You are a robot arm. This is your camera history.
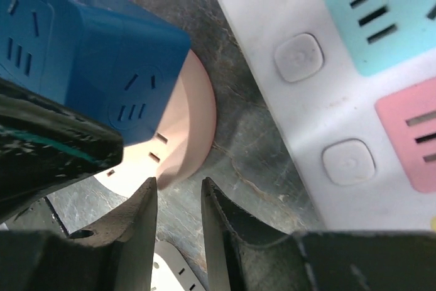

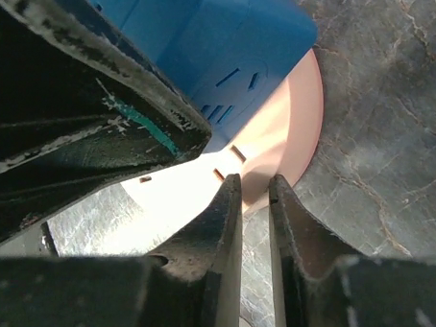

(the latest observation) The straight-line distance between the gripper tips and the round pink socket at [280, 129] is 0.021 metres.
